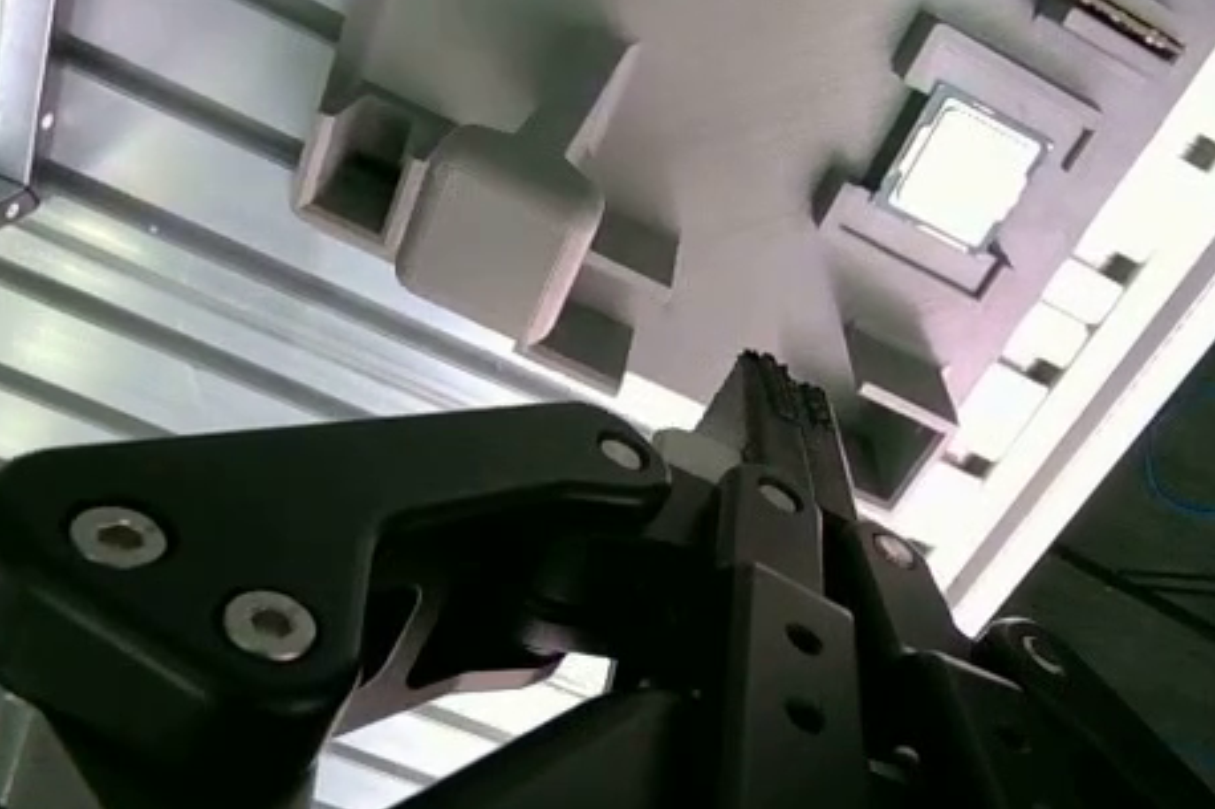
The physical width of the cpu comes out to 3.6 centimeters.
